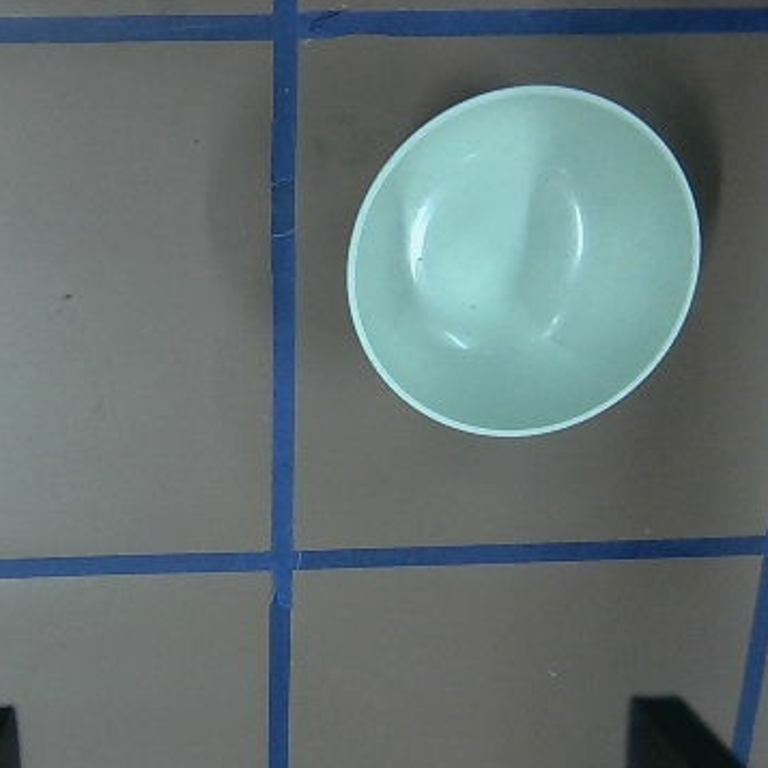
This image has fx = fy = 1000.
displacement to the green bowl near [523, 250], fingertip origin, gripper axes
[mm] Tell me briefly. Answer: You'd move 108 mm right, 76 mm up and 280 mm forward.
